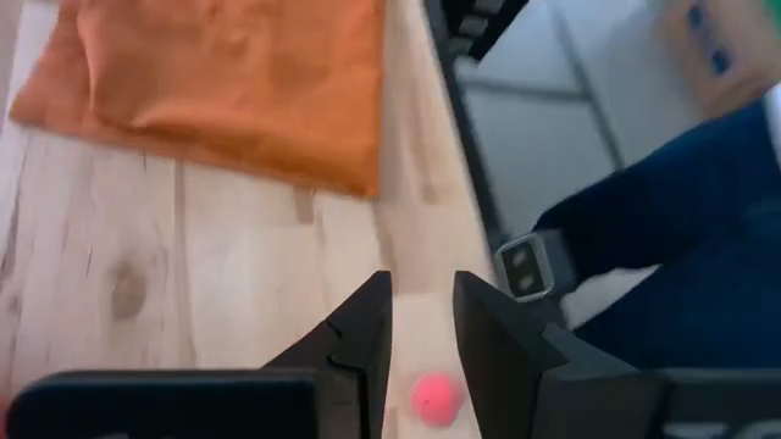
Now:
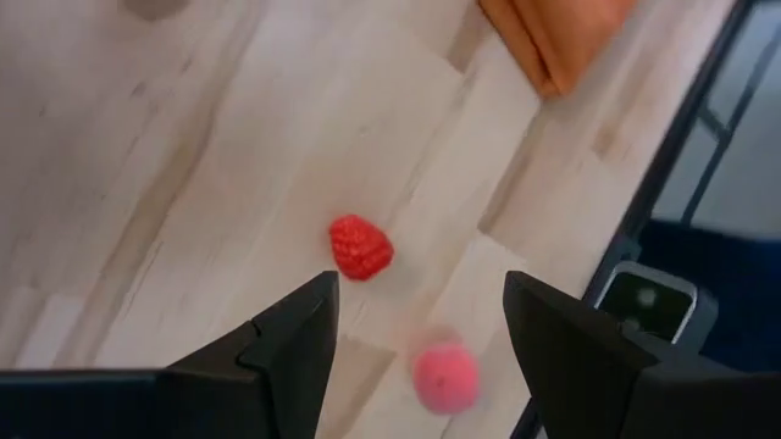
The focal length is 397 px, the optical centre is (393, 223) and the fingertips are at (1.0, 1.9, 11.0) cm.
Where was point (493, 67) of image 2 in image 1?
[329, 207]
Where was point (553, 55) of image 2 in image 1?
[356, 180]
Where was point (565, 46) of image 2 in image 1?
[357, 172]
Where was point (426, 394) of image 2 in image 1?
[425, 415]
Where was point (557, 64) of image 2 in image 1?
[362, 182]
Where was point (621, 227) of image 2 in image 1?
[486, 229]
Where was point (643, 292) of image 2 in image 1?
[516, 255]
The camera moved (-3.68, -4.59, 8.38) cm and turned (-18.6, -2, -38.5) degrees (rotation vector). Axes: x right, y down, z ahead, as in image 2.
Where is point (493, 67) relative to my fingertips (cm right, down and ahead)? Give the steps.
Match in image 1: (329, 207)
Lens distortion: small
Corrected for the turn = (329, 207) rotated by (18.6, 2, 38.5) degrees = (408, 46)
Disparity in x = 408 - 493 = -85 px
Pixels from centre = 408 - 393 = 15 px
Depth = (focal length × move right - pixels from centre × move ahead) / disparity = (397 × (-3.68) - 15 × 8.38) / (-85) = (-1460.96 - 125.7) / (-85) = -1586.66 / (-85) = 18.7 cm
Right of the camera = (x - centre x) × depth / focal length = (493 - 393) × 18.7 / 397 = 4.7 cm
Down from the camera = (y - centre y) × depth / focal length = (67 - 223) × 18.7 / 397 = -7.3 cm
Offset = (right, down, depth) - fingertips = (4.7, -7.3, 18.7) - (1.0, 1.9, 11.0) = (3.7, -9.2, 7.7) cm
Between the fingers? no
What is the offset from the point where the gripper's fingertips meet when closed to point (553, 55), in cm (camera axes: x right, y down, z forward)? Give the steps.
Match in image 1: (356, 180)
Lens distortion: small
Corrected for the turn = (356, 180) rotated by (18.6, 2, 38.5) degrees = (449, 39)
Disparity in x = 449 - 553 = -104 px
Pixels from centre = 449 - 393 = 56 px
Depth = (focal length × move right - pixels from centre × move ahead) / disparity = (397 × (-3.68) - 56 × 8.38) / (-104) = (-1460.96 - 469.28) / (-104) = -1930.24 / (-104) = 18.6 cm
Right of the camera ≈ 7.6 cm
Down from the camera ≈ -8.0 cm
Offset = (right, down, depth) - fingertips = (7.6, -8.0, 18.6) - (1.0, 1.9, 11.0) = (6.6, -9.9, 7.6) cm
Between the fingers? no
